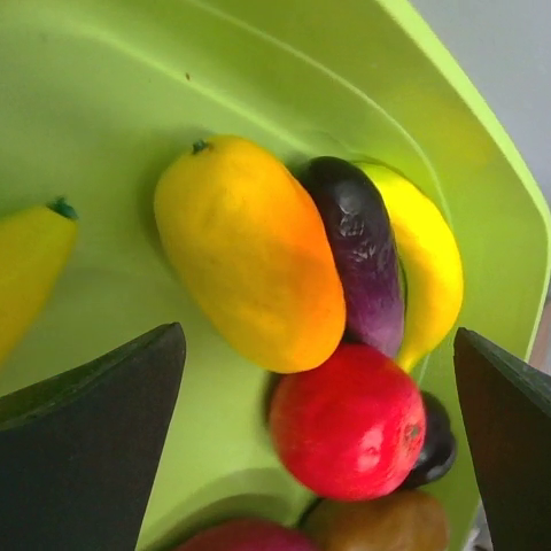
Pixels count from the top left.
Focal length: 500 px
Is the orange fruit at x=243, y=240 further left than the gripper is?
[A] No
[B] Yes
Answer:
B
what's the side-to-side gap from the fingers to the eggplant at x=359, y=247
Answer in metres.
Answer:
right: 0.015 m
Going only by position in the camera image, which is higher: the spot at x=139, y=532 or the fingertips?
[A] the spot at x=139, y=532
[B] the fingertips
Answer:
B
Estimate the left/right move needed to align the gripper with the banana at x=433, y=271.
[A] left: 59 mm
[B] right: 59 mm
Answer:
B
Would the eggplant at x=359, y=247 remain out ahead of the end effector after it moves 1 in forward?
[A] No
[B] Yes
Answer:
B
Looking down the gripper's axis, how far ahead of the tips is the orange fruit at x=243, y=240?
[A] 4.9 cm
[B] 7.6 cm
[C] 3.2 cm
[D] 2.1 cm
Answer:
C
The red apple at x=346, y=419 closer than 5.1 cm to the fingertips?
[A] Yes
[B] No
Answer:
B
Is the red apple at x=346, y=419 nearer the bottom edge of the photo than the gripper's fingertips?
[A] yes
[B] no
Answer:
A
